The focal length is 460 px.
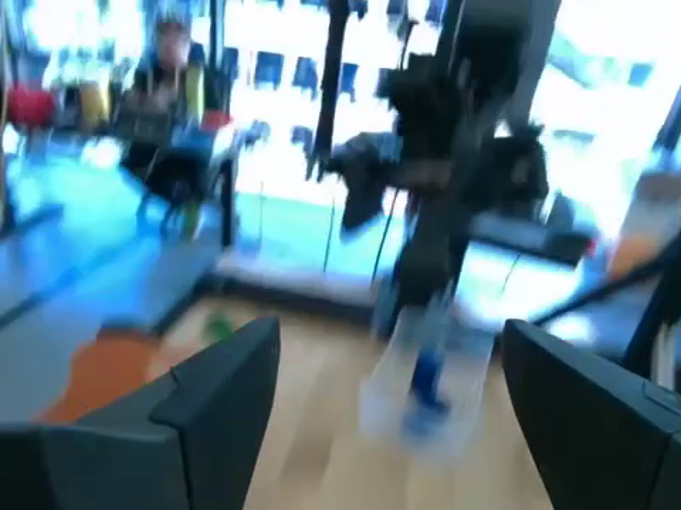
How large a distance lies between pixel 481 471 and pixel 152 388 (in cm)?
59.2

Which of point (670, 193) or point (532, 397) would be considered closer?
point (532, 397)

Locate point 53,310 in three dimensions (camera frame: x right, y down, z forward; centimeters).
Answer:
(-143.4, 28.0, 230.0)

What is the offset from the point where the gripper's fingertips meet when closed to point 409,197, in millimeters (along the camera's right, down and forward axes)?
(51, -73, 314)

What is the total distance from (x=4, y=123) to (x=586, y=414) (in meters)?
2.689

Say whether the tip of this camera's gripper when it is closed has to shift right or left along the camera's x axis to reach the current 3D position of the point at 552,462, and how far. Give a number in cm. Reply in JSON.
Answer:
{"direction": "right", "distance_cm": 2.7}

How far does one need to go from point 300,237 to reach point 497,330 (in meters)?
2.323

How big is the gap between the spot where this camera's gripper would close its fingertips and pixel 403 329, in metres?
0.651

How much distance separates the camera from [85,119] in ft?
7.549

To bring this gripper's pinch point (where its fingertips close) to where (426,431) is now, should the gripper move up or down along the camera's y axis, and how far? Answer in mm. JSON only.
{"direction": "down", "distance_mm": 216}

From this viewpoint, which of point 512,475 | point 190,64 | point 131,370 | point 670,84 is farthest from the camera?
point 670,84

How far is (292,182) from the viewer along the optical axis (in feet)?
11.638

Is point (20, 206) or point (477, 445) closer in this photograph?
point (477, 445)

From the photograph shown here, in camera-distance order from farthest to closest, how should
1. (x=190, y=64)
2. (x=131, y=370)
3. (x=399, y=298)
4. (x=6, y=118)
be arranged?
(x=190, y=64) > (x=6, y=118) > (x=399, y=298) > (x=131, y=370)

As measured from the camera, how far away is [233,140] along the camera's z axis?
2.363m

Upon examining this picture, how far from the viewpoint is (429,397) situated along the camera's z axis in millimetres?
646

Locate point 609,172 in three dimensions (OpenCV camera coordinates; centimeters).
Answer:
(200.1, -61.8, 335.6)

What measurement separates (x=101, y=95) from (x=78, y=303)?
1.060m

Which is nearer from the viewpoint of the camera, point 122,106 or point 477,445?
point 477,445

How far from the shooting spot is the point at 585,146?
3.314 metres

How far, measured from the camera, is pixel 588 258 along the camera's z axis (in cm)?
107.3

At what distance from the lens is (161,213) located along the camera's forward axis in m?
3.463

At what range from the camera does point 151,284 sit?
262.3cm

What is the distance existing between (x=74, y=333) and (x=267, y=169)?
72.73 inches

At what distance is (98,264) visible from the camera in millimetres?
2770

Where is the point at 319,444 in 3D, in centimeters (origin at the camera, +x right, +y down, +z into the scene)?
(-2.6, 24.0, 57.8)

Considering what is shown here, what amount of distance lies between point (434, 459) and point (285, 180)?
10.312 feet
